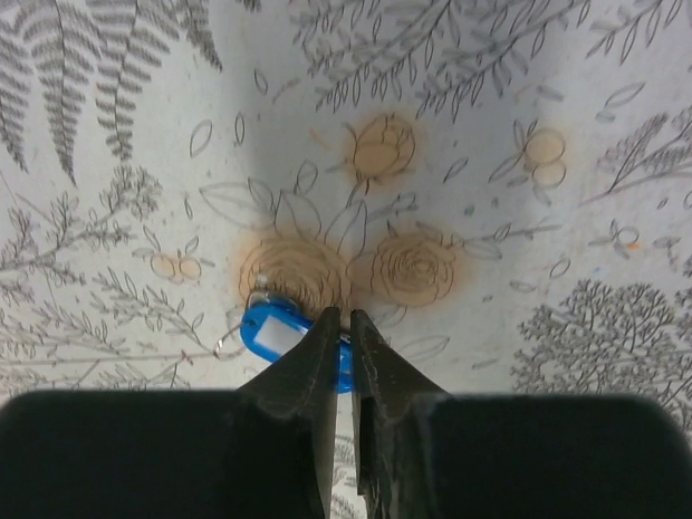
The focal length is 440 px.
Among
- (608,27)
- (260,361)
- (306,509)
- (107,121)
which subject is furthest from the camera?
(260,361)

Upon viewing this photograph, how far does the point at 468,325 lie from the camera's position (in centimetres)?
14.5

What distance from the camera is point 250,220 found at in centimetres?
14.2

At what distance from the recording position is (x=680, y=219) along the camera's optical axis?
121 mm

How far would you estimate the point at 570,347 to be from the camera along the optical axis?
0.468ft

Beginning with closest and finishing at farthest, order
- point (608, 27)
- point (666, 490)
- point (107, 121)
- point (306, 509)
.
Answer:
point (666, 490) < point (306, 509) < point (608, 27) < point (107, 121)

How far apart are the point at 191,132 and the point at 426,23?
7.4 centimetres

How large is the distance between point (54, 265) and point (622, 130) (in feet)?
0.627

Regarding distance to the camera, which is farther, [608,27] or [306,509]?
[608,27]

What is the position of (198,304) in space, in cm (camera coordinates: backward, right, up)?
(-15.9, -5.4, -1.6)

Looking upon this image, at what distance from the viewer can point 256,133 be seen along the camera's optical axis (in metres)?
0.129

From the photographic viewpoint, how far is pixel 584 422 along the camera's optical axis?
1.28 inches

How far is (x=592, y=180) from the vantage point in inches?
4.73

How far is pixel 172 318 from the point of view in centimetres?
16.3

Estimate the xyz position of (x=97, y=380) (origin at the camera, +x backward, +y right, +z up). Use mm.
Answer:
(-183, -105, -51)

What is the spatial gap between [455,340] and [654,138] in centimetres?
8.1

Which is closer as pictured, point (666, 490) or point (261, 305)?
point (666, 490)

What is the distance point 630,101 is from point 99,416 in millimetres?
131

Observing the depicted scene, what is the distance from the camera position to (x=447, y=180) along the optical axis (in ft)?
0.415

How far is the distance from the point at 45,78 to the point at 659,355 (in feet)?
0.693

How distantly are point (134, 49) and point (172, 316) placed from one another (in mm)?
90

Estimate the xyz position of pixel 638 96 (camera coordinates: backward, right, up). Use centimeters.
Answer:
(-11.0, 7.4, 4.1)

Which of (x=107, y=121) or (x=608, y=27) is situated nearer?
(x=608, y=27)
